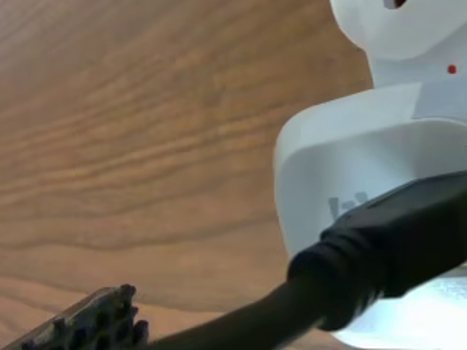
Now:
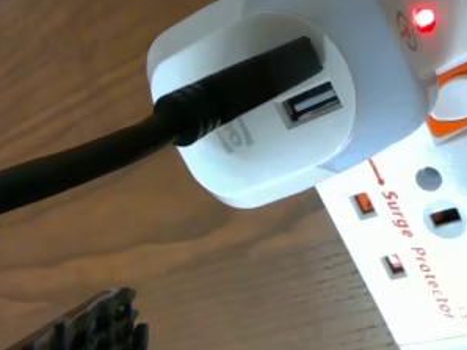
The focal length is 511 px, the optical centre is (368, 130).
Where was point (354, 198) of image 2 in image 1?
out of view
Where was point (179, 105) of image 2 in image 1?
[330, 272]
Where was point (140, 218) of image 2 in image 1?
[221, 283]
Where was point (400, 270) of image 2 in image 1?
out of view
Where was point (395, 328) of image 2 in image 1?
out of view
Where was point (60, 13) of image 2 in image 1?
[198, 52]
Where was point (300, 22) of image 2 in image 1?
out of view
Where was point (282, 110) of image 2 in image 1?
hidden
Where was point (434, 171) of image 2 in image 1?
out of view
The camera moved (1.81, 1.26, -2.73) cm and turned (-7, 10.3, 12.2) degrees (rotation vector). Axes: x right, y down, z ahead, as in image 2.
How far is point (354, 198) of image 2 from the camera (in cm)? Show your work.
In image 1: out of view, so can't triangulate
Depth ≈ 15.6 cm
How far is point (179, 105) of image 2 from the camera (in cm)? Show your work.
In image 1: (330, 272)
Lens distortion: small
Without the rotation = (330, 272) rotated by (7, -10.3, -12.2) degrees = (263, 224)
Shift in y = 224 - 105 = 119 px
Pixels from centre = 224 - 130 = 94 px
Depth = (focal length × move down - pixels from centre × move ahead) / shift = (511 × 1.26 - 94 × (-2.73)) / 119 = (643.86 - (-256.62)) / 119 = 900.48 / 119 = 7.6 cm
